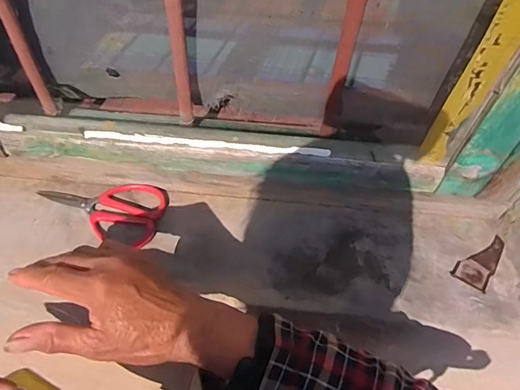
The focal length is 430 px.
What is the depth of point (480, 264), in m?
0.458
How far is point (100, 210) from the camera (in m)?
0.477
